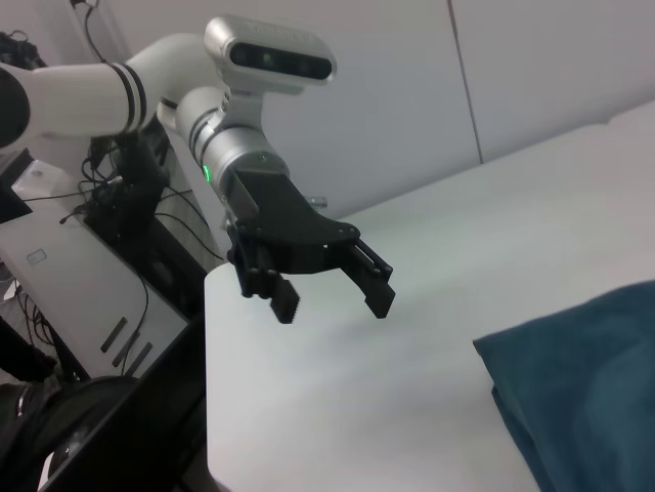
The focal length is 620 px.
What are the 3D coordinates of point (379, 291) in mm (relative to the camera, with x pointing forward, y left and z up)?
(416, -31, -30)

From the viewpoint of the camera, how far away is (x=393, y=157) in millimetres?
880

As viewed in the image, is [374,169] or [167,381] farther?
[374,169]

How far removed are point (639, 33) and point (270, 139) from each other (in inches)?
20.97

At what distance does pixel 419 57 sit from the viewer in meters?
0.828

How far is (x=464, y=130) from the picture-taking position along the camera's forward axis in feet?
2.893

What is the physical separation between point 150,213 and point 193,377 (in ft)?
3.221

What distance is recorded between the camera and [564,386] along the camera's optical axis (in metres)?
0.466

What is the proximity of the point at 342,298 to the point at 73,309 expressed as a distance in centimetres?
122.5

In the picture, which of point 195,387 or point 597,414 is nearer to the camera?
point 597,414

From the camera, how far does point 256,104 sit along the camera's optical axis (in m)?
0.507

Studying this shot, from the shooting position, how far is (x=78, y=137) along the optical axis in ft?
1.629

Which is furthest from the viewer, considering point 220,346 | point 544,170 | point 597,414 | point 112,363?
point 112,363

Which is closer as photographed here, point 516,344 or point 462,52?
point 516,344

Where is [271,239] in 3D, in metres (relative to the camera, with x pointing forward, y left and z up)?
(0.401, 0.040, 0.005)

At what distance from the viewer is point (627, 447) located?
402 mm

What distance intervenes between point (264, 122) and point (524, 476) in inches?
22.45

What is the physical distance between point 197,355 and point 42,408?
39.3 centimetres

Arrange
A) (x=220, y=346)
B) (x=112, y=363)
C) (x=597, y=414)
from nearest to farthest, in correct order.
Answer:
(x=597, y=414) → (x=220, y=346) → (x=112, y=363)

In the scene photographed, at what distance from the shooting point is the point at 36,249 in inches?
63.04

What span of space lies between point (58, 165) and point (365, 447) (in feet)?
4.952

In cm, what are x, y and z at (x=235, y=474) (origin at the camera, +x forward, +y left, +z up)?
(49.8, 7.8, -18.0)

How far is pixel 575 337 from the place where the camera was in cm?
50.3
